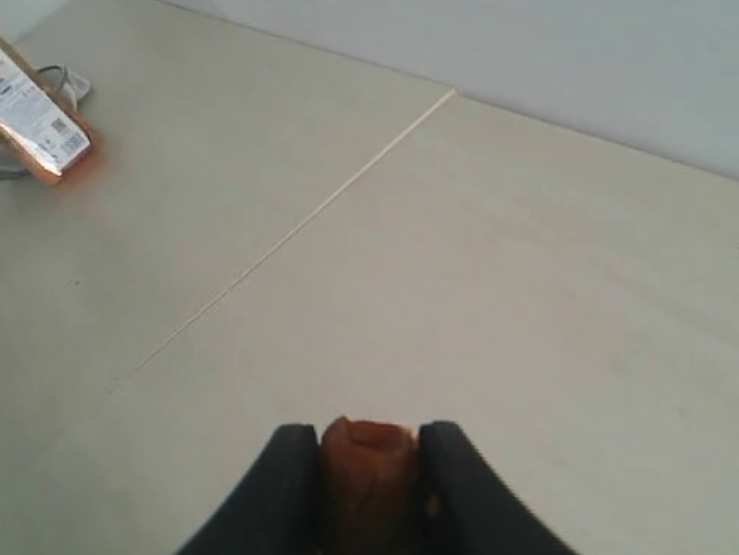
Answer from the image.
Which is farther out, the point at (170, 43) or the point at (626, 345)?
The point at (170, 43)
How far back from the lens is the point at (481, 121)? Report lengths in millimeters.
641 mm
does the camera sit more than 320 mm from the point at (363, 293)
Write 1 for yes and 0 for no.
1
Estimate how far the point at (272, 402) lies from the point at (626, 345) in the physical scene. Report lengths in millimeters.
243 mm
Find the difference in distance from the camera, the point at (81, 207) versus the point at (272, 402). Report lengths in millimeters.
382 mm
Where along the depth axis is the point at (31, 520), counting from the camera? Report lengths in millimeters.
556 mm
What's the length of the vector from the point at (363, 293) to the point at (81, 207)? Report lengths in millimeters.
503 mm
